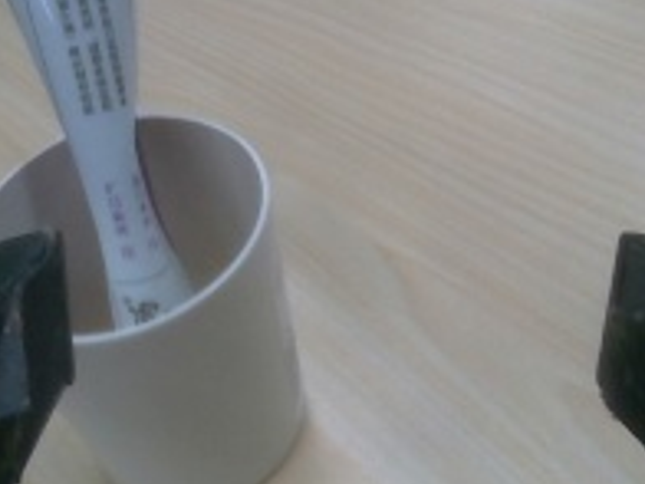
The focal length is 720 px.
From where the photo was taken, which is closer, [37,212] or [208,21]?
[37,212]

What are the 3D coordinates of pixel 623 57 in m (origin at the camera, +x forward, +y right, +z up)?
(0.350, 0.143, 0.088)

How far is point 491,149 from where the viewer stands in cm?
31.6

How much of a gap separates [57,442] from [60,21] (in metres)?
0.150

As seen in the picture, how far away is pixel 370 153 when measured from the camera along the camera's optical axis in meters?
0.322

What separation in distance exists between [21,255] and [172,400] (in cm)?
9.0

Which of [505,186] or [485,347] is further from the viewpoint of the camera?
[505,186]

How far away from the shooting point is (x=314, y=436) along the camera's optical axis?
9.16 inches

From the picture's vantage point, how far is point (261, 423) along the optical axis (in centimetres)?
20.2

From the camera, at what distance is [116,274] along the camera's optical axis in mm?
174

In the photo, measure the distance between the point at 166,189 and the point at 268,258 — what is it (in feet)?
0.175

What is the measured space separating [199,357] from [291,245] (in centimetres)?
13.2

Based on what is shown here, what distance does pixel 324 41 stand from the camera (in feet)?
1.272

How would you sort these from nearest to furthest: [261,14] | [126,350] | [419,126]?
[126,350]
[419,126]
[261,14]

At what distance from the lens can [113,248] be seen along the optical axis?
0.560ft

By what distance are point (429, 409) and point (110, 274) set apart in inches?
4.54

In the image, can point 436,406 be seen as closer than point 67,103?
No

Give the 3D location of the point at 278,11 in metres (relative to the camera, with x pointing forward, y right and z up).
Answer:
(0.414, -0.026, 0.135)

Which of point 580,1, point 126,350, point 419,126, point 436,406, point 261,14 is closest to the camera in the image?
point 126,350

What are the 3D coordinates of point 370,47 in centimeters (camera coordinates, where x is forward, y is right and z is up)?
(37.8, 2.5, 10.3)

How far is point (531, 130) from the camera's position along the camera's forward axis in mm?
321

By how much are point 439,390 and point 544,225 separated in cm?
8.4

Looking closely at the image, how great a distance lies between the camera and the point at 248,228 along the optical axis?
20.1cm
